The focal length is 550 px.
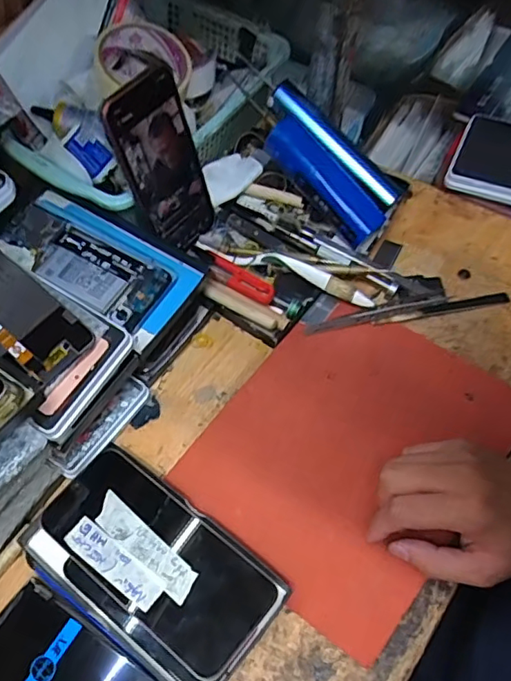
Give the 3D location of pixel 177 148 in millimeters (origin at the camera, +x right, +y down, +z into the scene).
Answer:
(-67, -156, 490)

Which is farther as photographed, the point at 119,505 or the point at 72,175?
the point at 72,175

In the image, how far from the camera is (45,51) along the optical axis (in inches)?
21.41

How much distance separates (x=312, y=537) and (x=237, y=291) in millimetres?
224

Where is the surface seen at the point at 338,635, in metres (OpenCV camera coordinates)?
(0.059, 0.209, 0.364)

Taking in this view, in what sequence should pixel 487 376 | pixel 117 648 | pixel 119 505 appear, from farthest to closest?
pixel 487 376
pixel 119 505
pixel 117 648

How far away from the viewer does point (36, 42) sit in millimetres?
535

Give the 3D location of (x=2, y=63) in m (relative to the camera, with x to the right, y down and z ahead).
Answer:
(-0.228, -0.242, 0.522)

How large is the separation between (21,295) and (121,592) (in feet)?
0.762

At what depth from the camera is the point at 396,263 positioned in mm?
539

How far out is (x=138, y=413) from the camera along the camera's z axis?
0.454m

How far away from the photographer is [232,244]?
0.542m

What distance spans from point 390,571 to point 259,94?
1.471 feet

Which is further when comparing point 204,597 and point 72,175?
point 72,175

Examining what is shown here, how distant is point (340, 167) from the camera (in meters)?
0.543

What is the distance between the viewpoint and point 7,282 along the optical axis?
419 mm

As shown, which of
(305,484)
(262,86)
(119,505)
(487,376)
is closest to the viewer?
(119,505)

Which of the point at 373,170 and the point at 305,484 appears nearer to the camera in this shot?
the point at 305,484

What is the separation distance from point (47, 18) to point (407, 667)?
61.5 cm

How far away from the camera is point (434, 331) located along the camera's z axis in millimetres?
498

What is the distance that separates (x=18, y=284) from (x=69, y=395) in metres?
0.097

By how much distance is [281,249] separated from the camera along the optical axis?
53.2 cm

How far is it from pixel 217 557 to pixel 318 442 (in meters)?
0.132
